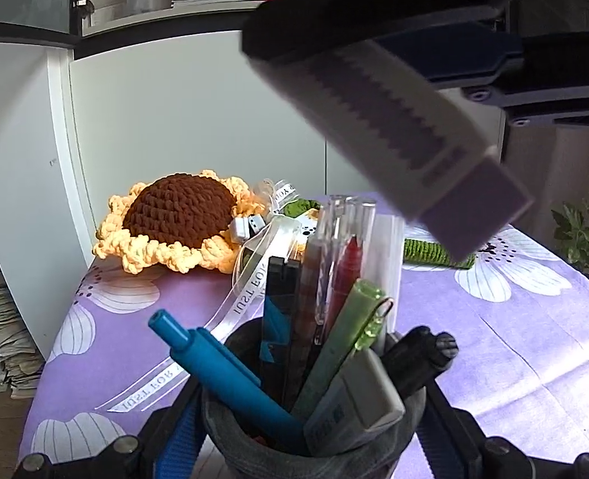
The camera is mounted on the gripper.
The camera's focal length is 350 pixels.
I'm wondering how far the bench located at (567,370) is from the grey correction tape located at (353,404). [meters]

Approximately 0.25 meters.

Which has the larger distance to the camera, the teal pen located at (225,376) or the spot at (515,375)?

Probably the spot at (515,375).

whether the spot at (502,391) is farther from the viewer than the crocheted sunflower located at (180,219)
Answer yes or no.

No

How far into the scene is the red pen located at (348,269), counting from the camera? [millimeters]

Roughly 100 millimeters from the viewpoint.

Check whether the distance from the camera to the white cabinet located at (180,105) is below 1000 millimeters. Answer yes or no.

Yes

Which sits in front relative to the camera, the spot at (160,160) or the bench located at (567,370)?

The bench located at (567,370) sits closer.

